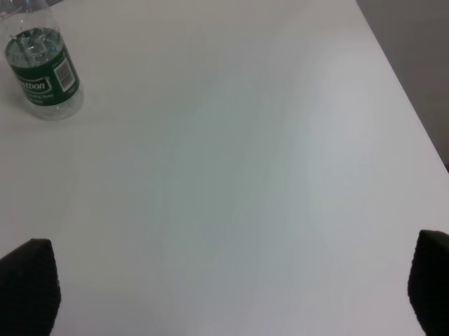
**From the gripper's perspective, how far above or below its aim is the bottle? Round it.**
Up 3 centimeters

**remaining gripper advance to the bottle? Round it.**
31 centimeters

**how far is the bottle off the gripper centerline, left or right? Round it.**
Left 18 centimeters

